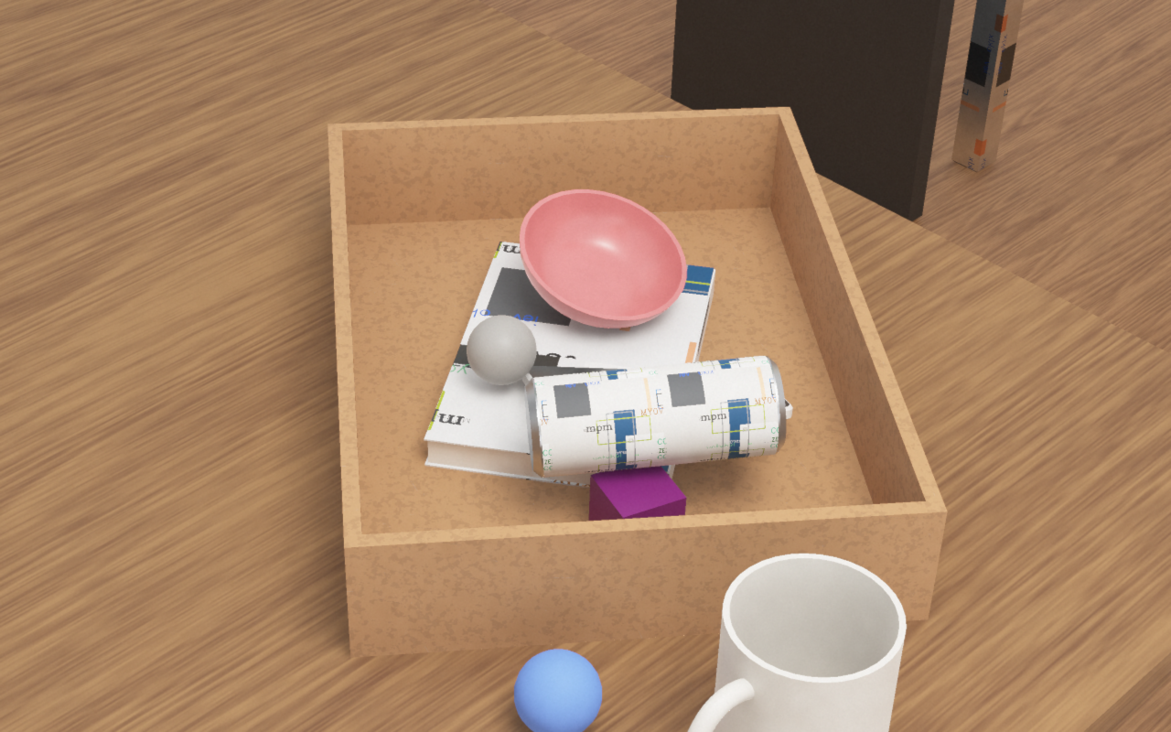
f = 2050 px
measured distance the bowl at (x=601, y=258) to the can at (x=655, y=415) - 22 cm
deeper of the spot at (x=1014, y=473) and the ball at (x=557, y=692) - the spot at (x=1014, y=473)
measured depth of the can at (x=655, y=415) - 107 cm
